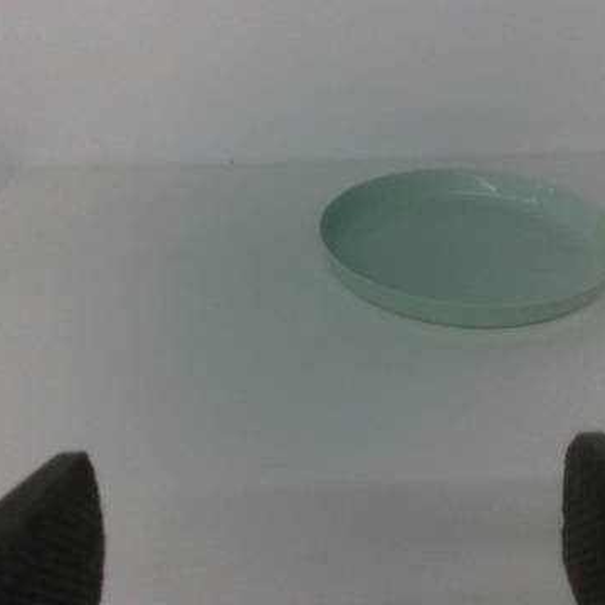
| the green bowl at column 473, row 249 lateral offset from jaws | Right 0.101m. |
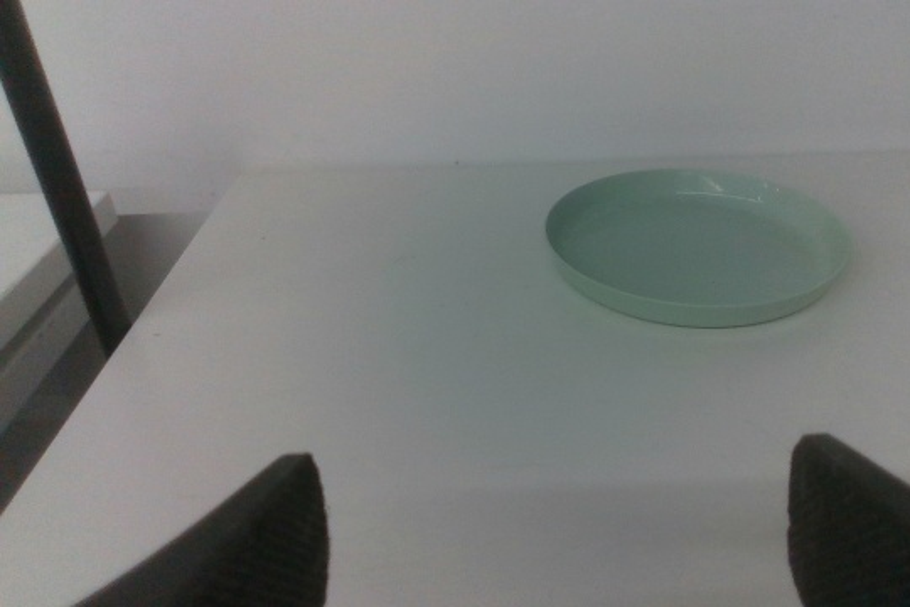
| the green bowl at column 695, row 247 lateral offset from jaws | Right 0.100m. |
